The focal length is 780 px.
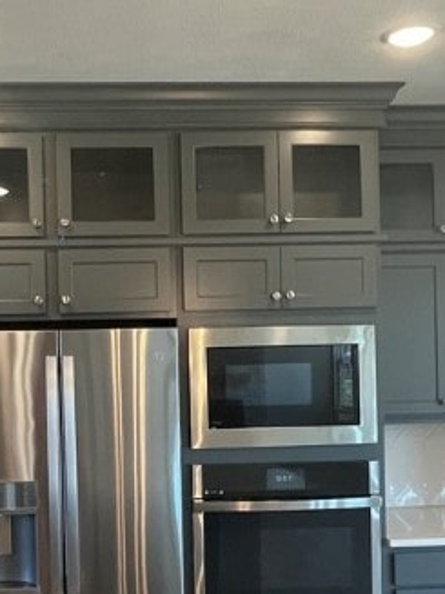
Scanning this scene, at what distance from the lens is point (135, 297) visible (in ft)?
9.60

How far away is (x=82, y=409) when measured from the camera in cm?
273

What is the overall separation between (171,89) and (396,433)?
1.83 metres

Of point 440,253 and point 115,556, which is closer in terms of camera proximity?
point 115,556

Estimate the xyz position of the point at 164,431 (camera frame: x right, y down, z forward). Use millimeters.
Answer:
(-214, 491, 2809)

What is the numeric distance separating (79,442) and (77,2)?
4.68 ft

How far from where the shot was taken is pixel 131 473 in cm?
276

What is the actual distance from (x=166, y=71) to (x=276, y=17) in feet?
1.73

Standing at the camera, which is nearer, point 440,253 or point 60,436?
point 60,436

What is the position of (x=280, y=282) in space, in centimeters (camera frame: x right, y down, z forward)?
(21, -5, 305)

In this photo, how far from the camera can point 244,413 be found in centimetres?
293

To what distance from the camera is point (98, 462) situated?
2.73m

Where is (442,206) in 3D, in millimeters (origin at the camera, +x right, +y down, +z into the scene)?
(894, -365, 3475)

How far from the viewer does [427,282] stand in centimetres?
345

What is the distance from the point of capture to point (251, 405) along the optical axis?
2940 millimetres

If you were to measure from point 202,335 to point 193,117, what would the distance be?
0.82 metres

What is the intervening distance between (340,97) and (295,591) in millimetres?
1858

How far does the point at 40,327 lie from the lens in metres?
2.89

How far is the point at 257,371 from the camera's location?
9.71 feet

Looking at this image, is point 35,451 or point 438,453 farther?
point 438,453

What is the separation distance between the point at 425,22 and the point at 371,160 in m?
0.71
